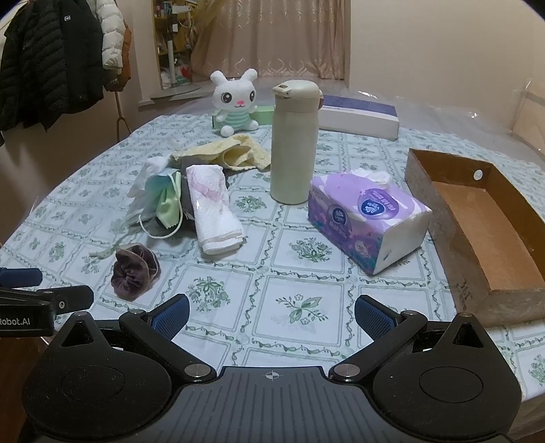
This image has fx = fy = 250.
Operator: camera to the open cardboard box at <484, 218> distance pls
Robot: Depth: 33.4 cm.
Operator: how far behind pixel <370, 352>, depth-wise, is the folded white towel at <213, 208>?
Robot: I'd say 24.3 cm.
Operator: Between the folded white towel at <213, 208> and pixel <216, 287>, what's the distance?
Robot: 9.8 cm
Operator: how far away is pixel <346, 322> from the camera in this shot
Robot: The camera is 23.0 cm from pixel <346, 322>.
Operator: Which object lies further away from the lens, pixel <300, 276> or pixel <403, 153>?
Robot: Pixel <403, 153> is further away.
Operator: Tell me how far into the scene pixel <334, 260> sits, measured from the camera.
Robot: Looks like 29.1 cm.
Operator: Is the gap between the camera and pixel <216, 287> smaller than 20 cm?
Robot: no
